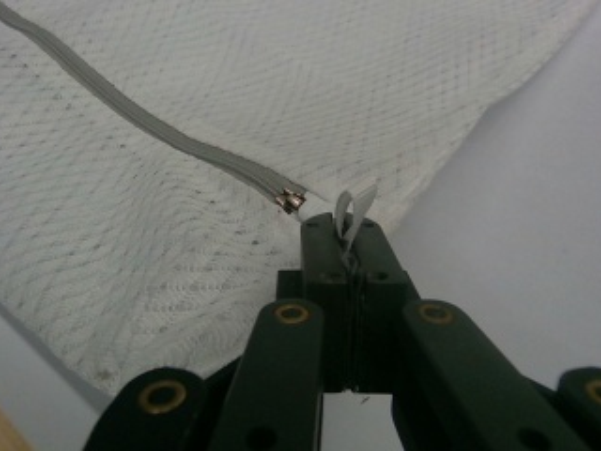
I'm trying to figure out if the metal zipper stop at column 292, row 200 or pixel column 575, row 49 is closer to the camera. Which? metal zipper stop at column 292, row 200
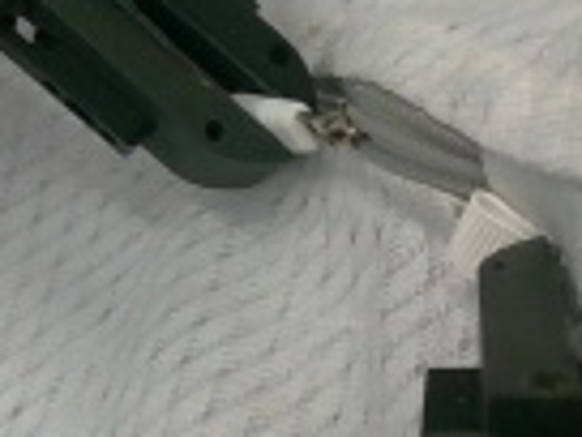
I'm trying to figure out if the zipper at column 417, row 139 or pixel column 224, row 302 is closer to the camera. Which? zipper at column 417, row 139
